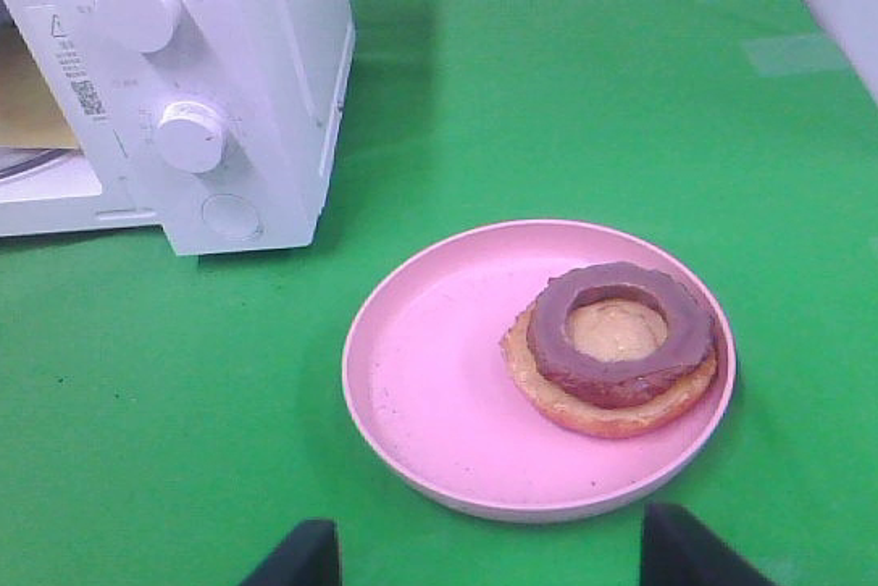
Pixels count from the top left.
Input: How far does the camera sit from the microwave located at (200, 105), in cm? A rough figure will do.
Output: 44 centimetres.
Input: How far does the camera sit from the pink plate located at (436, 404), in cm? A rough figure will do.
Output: 45 centimetres.
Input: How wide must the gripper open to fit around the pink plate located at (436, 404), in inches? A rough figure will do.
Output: 8 inches.
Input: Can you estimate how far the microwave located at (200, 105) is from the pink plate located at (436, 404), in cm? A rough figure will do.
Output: 21 centimetres.
